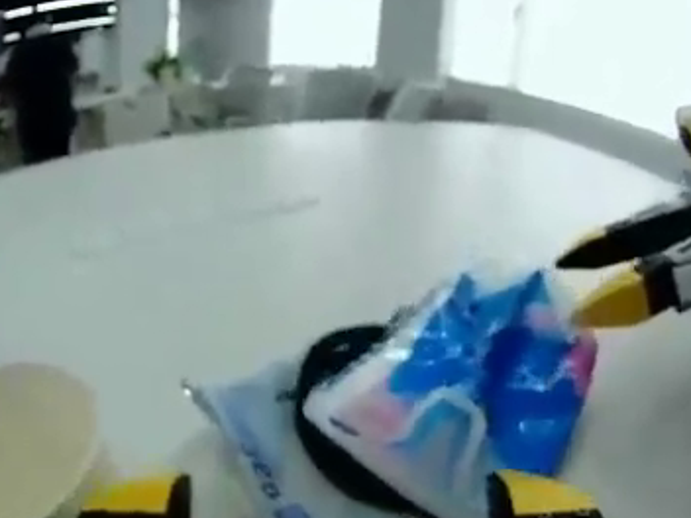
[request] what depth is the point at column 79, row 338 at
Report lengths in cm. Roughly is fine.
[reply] 24 cm.
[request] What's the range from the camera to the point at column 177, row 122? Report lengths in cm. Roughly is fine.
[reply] 297 cm.
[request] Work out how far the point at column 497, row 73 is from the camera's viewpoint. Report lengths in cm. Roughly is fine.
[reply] 240 cm.
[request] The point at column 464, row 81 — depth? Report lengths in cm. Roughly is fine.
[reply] 258 cm.
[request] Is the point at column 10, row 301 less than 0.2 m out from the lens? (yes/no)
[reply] No.
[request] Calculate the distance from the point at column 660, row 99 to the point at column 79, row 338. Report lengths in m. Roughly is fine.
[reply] 2.47 m.
